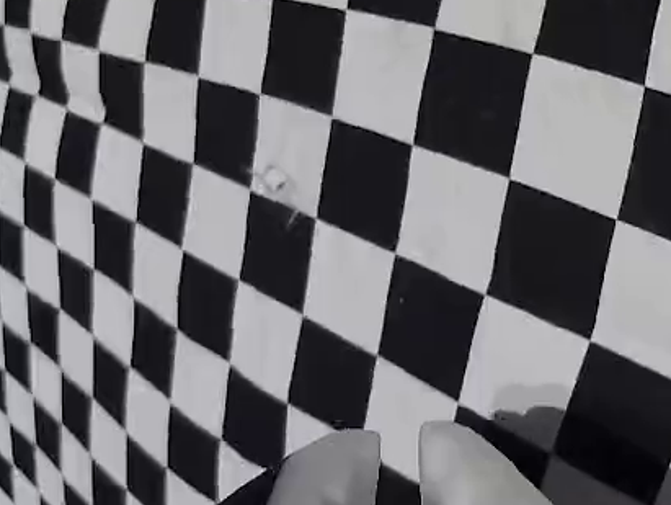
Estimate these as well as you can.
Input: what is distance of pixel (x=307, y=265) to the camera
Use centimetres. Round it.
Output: Roughly 18 centimeters from the viewpoint.
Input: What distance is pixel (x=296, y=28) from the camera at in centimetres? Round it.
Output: Around 17 centimeters.
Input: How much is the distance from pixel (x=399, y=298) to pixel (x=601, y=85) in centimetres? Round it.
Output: That's roughly 6 centimeters.
